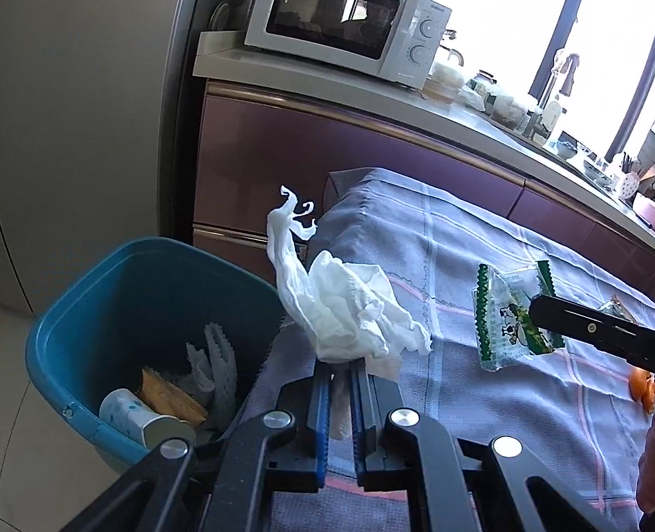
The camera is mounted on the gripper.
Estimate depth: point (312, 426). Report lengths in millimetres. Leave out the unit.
78
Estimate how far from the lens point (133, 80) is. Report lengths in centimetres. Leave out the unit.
40.8
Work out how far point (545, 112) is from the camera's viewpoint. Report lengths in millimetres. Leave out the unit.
992
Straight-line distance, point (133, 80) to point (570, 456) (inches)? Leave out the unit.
27.7
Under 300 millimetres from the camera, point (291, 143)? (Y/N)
N
